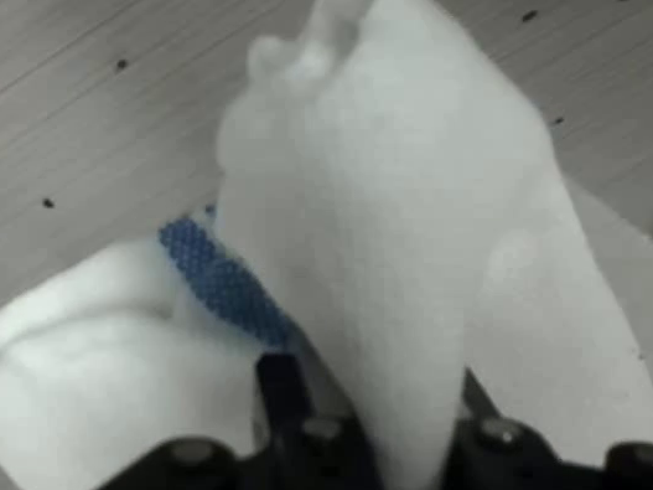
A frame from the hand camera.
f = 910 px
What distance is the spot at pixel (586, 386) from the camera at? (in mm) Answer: Around 200 millimetres.
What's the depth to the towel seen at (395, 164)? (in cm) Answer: Approximately 15.5 centimetres.
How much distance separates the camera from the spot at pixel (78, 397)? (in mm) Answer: Depth: 187 millimetres.
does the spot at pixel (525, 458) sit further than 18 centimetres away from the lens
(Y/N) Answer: N
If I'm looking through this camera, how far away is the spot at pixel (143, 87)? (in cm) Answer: Close to 30.8 centimetres.
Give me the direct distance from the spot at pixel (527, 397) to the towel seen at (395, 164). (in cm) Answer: About 6.6 centimetres apart.
